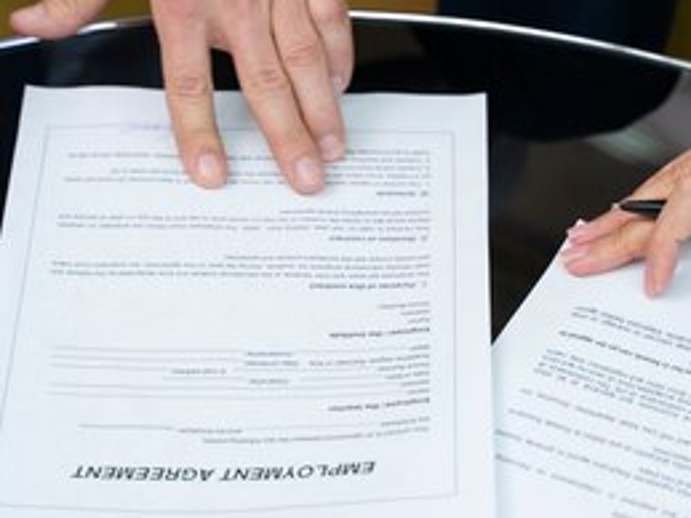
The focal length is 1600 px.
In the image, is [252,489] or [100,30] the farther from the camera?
[100,30]

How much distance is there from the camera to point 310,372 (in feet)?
2.44

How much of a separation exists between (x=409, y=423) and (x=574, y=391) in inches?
3.0

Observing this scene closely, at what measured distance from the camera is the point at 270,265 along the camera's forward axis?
80 cm

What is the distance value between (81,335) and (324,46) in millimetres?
225

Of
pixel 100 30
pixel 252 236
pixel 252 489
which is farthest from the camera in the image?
pixel 100 30

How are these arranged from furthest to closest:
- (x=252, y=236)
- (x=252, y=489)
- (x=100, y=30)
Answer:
(x=100, y=30) → (x=252, y=236) → (x=252, y=489)

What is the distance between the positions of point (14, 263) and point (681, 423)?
0.34m

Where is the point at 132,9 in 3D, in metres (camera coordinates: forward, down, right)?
(1.68, -0.26, -0.22)

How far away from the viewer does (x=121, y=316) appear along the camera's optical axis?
0.77m

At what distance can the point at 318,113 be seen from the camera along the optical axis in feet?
2.81

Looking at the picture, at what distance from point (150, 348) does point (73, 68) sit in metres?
0.25

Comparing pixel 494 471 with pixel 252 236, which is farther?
pixel 252 236

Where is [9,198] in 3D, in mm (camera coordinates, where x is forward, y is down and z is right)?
(853, -32, -176)

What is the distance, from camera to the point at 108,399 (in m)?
0.73

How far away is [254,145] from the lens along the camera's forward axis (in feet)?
2.88

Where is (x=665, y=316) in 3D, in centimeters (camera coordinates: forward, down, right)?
(76, 3, 15)

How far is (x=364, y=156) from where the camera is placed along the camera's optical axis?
2.86 ft

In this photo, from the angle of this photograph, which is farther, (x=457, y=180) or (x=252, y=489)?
(x=457, y=180)

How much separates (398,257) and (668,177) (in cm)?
15

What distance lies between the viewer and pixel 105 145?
2.88 feet

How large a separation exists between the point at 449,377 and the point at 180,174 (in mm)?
203

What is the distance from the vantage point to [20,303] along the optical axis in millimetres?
788
